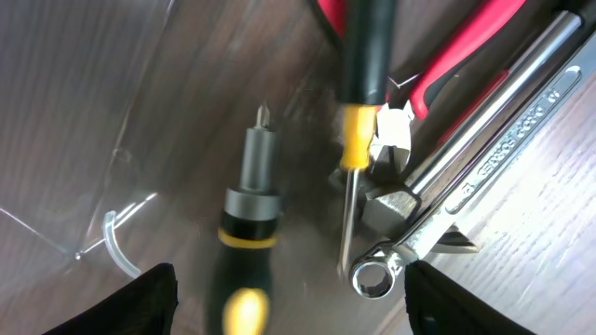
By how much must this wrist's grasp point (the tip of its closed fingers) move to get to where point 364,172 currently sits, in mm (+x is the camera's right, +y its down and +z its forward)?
(28, -32, 32)

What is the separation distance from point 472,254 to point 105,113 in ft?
0.618

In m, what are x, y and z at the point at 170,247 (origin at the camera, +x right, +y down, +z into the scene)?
(-0.069, 0.042, 0.159)

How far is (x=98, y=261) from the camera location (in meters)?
0.167

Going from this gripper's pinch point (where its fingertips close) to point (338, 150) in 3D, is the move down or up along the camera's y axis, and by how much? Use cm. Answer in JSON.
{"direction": "up", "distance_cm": 4.2}

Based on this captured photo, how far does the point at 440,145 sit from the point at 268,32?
0.085 meters

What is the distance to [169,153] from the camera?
14.6 cm

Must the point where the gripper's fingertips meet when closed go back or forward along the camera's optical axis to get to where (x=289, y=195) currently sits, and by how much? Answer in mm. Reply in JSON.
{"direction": "forward", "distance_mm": 49}

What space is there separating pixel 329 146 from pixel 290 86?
0.104 ft

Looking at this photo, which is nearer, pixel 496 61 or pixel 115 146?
pixel 496 61

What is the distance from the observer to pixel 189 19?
13.0 cm

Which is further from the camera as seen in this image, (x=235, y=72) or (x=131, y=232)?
(x=131, y=232)

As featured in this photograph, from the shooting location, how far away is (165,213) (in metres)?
0.155

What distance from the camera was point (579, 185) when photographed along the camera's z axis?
13.0 cm

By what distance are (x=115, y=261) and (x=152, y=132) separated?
3.01 inches

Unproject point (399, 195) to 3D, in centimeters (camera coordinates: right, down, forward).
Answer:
(3.9, 1.1, 11.9)

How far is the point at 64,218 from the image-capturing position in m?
0.162

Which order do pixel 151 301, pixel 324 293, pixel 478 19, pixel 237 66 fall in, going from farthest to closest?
pixel 324 293 > pixel 237 66 > pixel 478 19 > pixel 151 301

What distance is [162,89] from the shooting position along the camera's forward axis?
0.456ft

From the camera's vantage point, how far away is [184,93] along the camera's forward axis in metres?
0.138

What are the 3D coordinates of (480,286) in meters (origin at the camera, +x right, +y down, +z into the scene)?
(0.087, 0.058, 0.146)

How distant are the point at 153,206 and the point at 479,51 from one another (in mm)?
163

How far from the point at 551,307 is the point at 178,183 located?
19.2 centimetres

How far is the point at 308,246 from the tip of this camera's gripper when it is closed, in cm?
5.5

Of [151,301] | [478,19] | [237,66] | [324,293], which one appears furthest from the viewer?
[324,293]

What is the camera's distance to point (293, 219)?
0.483 feet

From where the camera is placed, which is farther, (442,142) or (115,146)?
(115,146)
